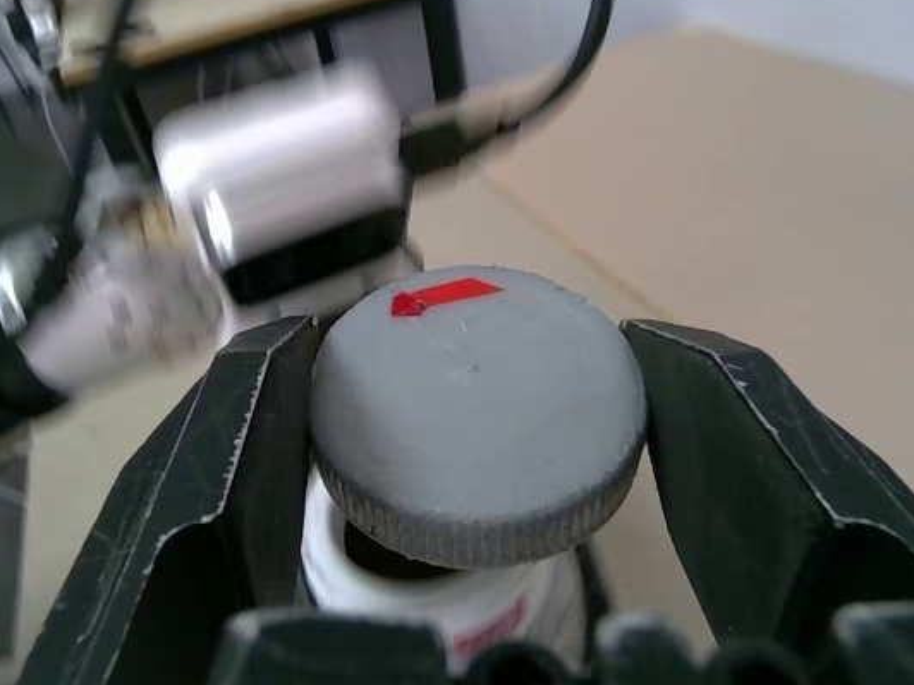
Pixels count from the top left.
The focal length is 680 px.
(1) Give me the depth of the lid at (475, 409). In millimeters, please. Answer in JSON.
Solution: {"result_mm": 87}
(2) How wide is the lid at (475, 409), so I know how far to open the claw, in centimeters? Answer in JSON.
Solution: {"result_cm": 4.2}
